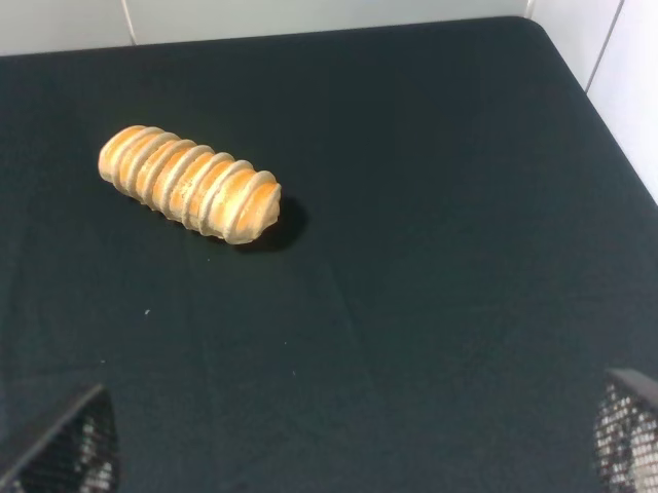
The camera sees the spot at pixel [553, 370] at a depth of 41.3 cm.
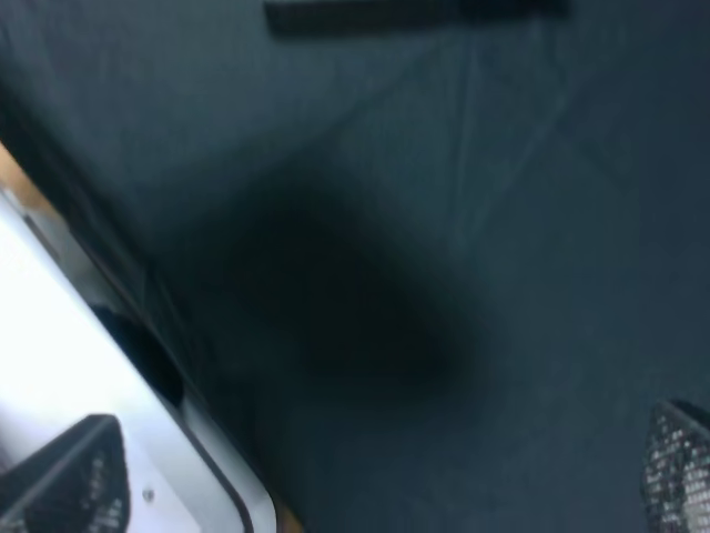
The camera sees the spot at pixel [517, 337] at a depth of 35.8 cm.
